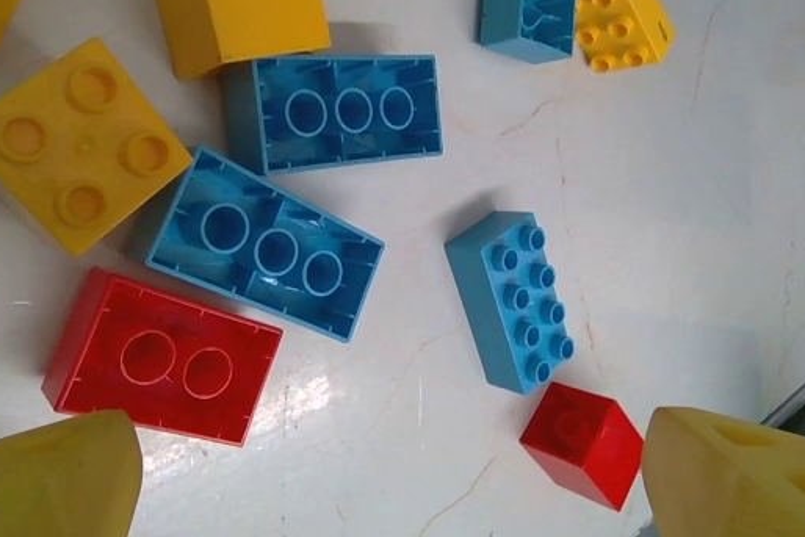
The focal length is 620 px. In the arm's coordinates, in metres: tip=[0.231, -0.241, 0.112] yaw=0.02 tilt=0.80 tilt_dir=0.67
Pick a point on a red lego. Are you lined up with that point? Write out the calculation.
Red lego: pixel (171, 360)
Spot straight below the gripper: (197, 354)
Gap right in the image: about -0.007 m
Gap up in the image: about -0.001 m
Image right, in the arm's axes = (cos(yaw), sin(yaw)) = (cos(0.02), sin(0.02)) = (1.000, 0.020)
Image up, in the arm's axes = (-sin(yaw), cos(yaw)) = (-0.020, 1.000)
Move = gap right * image right + gap up * image up = -0.007 * (1.000, 0.020) + (-0.001) * (-0.020, 1.000) = (-0.007, -0.001) m
Target = tip + move = (0.231, -0.241) + (-0.007, -0.001) = (0.224, -0.242) m
Length of the move = sqrt((-0.007)^2 + (-0.001)^2) = 0.007 m
Lined up (within 0.02 m)? 0.007 < 0.02, so yes
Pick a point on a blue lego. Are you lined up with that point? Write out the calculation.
Blue lego: pixel (506, 279)
Spot straight below the gripper: (197, 354)
Gap right in the image: about 0.116 m
Gap up in the image: about 0.010 m
Image right, in the arm's axes = (cos(yaw), sin(yaw)) = (cos(0.02), sin(0.02)) = (1.000, 0.020)
Image up, in the arm's axes = (-sin(yaw), cos(yaw)) = (-0.020, 1.000)
Move = gap right * image right + gap up * image up = 0.116 * (1.000, 0.020) + 0.010 * (-0.020, 1.000) = (0.116, 0.012) m
Target = tip + move = (0.231, -0.241) + (0.116, 0.012) = (0.347, -0.229) m
Length of the move = sqrt(0.116^2 + 0.012^2) = 0.117 m
Lined up (within 0.02 m)? 0.117 >= 0.02, so no
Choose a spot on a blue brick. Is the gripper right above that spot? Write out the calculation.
Blue brick: pixel (301, 111)
Spot straight below the gripper: (197, 354)
Gap right in the image: about 0.031 m
Gap up in the image: about 0.063 m
Image right, in the arm's axes = (cos(yaw), sin(yaw)) = (cos(0.02), sin(0.02)) = (1.000, 0.020)
Image up, in the arm's axes = (-sin(yaw), cos(yaw)) = (-0.020, 1.000)
Move = gap right * image right + gap up * image up = 0.031 * (1.000, 0.020) + 0.063 * (-0.020, 1.000) = (0.030, 0.064) m
Target = tip + move = (0.231, -0.241) + (0.030, 0.064) = (0.261, -0.177) m
Length of the move = sqrt(0.030^2 + 0.064^2) = 0.071 m
Lined up (within 0.02 m)? 0.071 >= 0.02, so no
